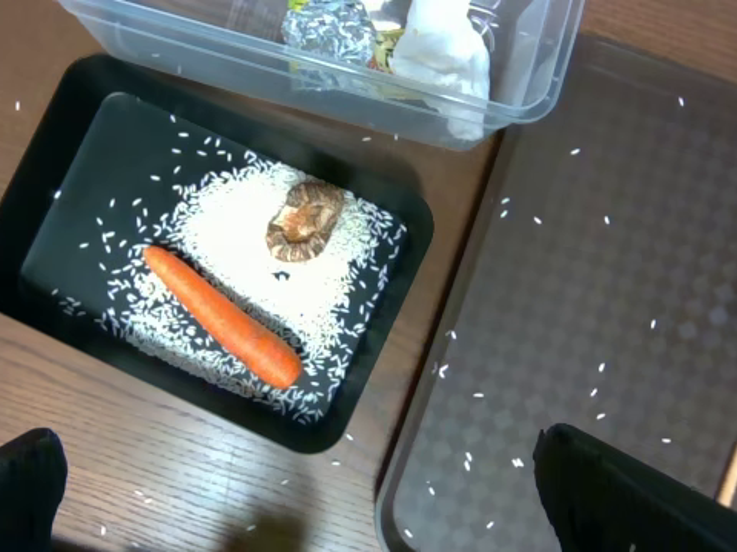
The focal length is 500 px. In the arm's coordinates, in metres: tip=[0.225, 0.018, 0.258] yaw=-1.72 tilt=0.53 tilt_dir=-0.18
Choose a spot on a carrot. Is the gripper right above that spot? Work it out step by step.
Carrot: at (244, 338)
Going straight down, the gripper lands at: (293, 353)
Gap right in the image ≈ -0.034 m
Gap up in the image ≈ 0.010 m
Image right, in the arm's axes = (cos(yaw), sin(yaw)) = (cos(-1.72), sin(-1.72)) = (-0.149, -0.989)
Image up, in the arm's axes = (-sin(yaw), cos(yaw)) = (0.989, -0.149)
Move = gap right · image right + gap up · image up = -0.034 · (-0.149, -0.989) + 0.010 · (0.989, -0.149) = (0.015, 0.032) m
New position = tip + move = (0.225, 0.018) + (0.015, 0.032) = (0.240, 0.050) m
Distance to move = √(0.015² + 0.032²) = 0.035 m
Lined up (within 0.02 m)? 0.035 ≥ 0.02, so no
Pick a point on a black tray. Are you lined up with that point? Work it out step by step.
Black tray: at (102, 77)
Going straight down, the gripper lands at: (293, 353)
Gap right in the image ≈ -0.143 m
Gap up in the image ≈ 0.198 m
Image right, in the arm's axes = (cos(yaw), sin(yaw)) = (cos(-1.72), sin(-1.72)) = (-0.149, -0.989)
Image up, in the arm's axes = (-sin(yaw), cos(yaw)) = (0.989, -0.149)
Move = gap right · image right + gap up · image up = -0.143 · (-0.149, -0.989) + 0.198 · (0.989, -0.149) = (0.217, 0.112) m
New position = tip + move = (0.225, 0.018) + (0.217, 0.112) = (0.442, 0.130) m
Distance to move = √(0.217² + 0.112²) = 0.244 m
Lined up (within 0.02 m)? 0.244 ≥ 0.02, so no
